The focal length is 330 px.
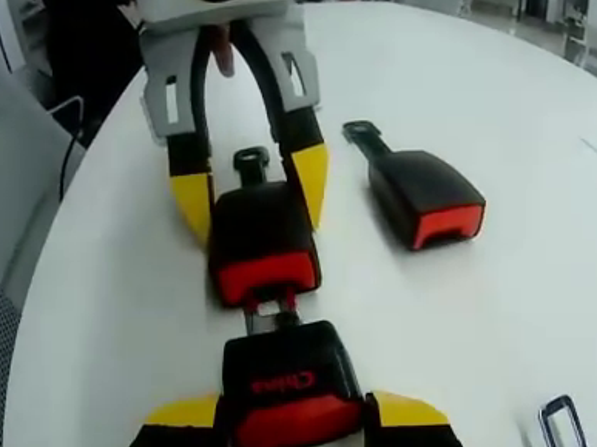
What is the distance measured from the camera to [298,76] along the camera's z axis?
0.556 ft

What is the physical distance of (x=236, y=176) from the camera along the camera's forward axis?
0.787 feet

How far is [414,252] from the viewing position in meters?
0.172

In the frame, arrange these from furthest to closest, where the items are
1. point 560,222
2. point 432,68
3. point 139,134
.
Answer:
point 432,68
point 139,134
point 560,222

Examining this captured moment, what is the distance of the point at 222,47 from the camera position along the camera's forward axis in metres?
0.192

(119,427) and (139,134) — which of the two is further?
(139,134)

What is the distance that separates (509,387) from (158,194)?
25.5 cm

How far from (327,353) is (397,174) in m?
0.114

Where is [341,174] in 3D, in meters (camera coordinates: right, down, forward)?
(0.031, -0.035, 0.230)

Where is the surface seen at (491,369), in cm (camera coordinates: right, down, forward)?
(8.7, 6.2, 11.6)

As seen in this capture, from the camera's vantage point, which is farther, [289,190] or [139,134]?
[139,134]

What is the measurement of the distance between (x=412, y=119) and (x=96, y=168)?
32.1cm

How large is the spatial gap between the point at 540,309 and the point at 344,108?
0.857 ft

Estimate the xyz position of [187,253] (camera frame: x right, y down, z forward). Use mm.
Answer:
(-65, 17, 184)

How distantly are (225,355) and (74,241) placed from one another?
168 mm

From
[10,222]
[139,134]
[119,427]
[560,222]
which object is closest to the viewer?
[119,427]

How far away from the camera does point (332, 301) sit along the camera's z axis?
15.2 centimetres

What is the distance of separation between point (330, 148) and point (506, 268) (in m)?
0.162

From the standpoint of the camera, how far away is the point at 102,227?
0.695 ft

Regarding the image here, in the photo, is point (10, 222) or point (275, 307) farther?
point (10, 222)

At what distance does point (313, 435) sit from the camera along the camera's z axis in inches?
3.64

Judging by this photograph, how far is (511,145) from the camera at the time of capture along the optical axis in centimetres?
26.1

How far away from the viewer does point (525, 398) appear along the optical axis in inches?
4.03
